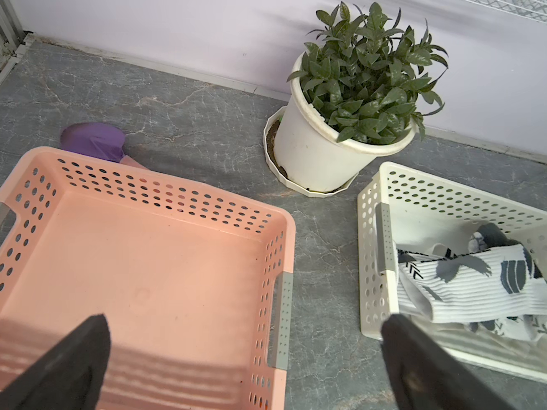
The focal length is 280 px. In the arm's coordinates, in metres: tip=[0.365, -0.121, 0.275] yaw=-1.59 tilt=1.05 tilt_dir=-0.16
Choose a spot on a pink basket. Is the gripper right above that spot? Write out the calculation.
Pink basket: pixel (134, 244)
Where the gripper would land: (186, 354)
Error right in the picture ≈ -0.074 m
Error up in the picture ≈ 0.109 m
Picture right, in the arm's axes = (cos(yaw), sin(yaw)) = (cos(-1.59), sin(-1.59)) = (-0.019, -1.000)
Picture up, in the arm's axes = (-sin(yaw), cos(yaw)) = (1.000, -0.019)
Move = error right * picture right + error up * picture up = -0.074 * (-0.019, -1.000) + 0.109 * (1.000, -0.019) = (0.110, 0.072) m
New position = tip + move = (0.365, -0.121) + (0.110, 0.072) = (0.475, -0.049) m
Distance to move = sqrt(0.110^2 + 0.072^2) = 0.131 m
Lined up (within 0.02 m)? 0.131 >= 0.02, so no
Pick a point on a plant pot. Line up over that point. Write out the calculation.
Plant pot: pixel (321, 162)
Where the gripper would land: (186, 354)
Error right in the picture ≈ 0.149 m
Error up in the picture ≈ 0.198 m
Picture right, in the arm's axes = (cos(yaw), sin(yaw)) = (cos(-1.59), sin(-1.59)) = (-0.019, -1.000)
Picture up, in the arm's axes = (-sin(yaw), cos(yaw)) = (1.000, -0.019)
Move = error right * picture right + error up * picture up = 0.149 * (-0.019, -1.000) + 0.198 * (1.000, -0.019) = (0.195, -0.153) m
New position = tip + move = (0.365, -0.121) + (0.195, -0.153) = (0.560, -0.274) m
Distance to move = sqrt(0.195^2 + (-0.153)^2) = 0.248 m
Lined up before the move (within 0.02 m)? 0.248 >= 0.02, so no
